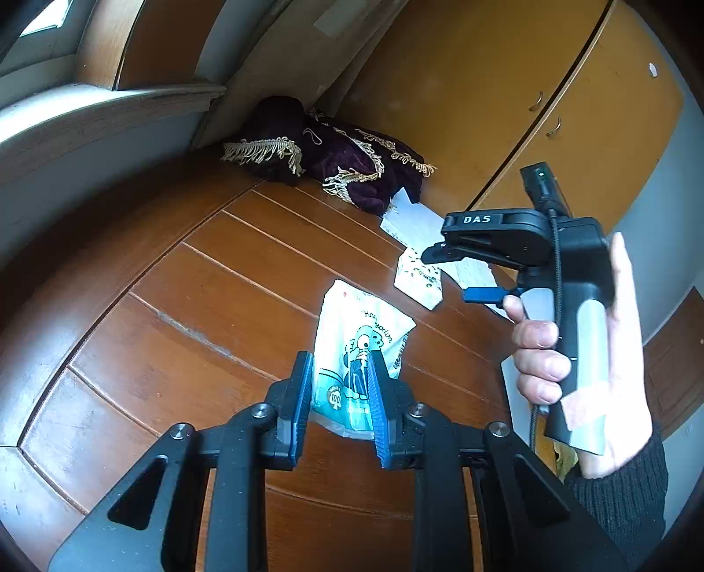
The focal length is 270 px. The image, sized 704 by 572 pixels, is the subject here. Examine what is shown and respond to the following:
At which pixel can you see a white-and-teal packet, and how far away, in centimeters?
[356, 347], 12.4 centimeters

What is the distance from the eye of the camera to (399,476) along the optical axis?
0.468 ft

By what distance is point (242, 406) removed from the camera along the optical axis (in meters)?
0.131

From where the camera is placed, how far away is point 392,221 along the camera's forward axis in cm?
41.6

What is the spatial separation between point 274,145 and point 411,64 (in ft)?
1.329

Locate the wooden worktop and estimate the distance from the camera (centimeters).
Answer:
[185, 308], 15.1 centimeters

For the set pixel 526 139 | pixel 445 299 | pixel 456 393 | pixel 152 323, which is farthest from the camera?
pixel 526 139

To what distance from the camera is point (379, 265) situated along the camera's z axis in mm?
303

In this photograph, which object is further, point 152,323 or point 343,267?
point 343,267

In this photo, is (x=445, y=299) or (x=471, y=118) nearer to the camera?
(x=445, y=299)

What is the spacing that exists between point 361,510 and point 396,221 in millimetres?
400

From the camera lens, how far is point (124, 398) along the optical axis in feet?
0.317

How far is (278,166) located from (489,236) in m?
0.252

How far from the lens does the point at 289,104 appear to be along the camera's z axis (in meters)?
0.298

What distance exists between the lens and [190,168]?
253 mm

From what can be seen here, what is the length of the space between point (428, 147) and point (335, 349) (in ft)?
1.880

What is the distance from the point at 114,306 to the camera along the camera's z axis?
0.124 metres

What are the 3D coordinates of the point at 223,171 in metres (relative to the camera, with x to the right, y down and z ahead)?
(-0.136, -0.138, 0.279)

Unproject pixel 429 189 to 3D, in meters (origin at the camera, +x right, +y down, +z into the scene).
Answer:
(0.215, -0.236, 0.592)
